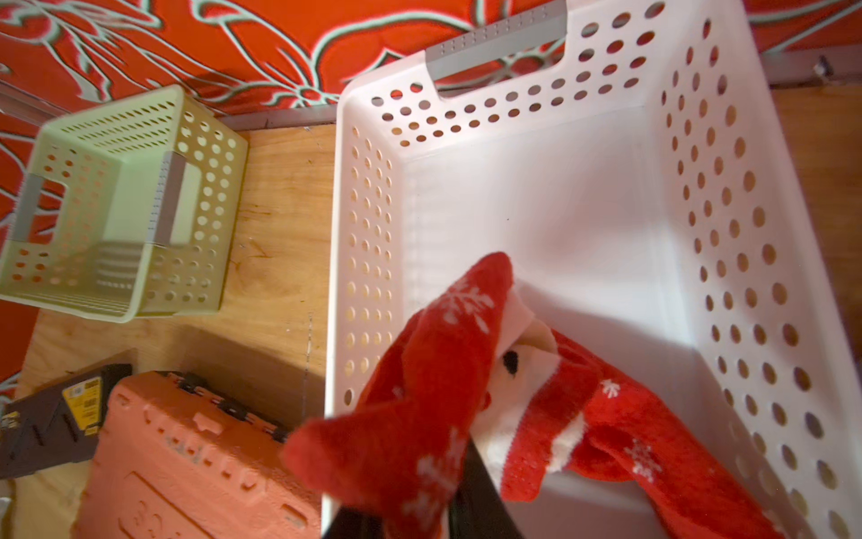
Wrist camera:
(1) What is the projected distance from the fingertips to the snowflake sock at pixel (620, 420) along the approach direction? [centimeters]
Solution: 4.0 centimeters
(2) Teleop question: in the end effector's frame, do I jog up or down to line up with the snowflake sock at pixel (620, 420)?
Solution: down
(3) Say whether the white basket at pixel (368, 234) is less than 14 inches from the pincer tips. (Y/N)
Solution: Y
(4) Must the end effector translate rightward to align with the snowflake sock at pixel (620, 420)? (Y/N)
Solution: Y
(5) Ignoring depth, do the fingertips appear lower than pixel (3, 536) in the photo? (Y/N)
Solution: N
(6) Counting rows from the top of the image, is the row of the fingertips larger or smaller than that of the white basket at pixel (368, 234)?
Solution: larger
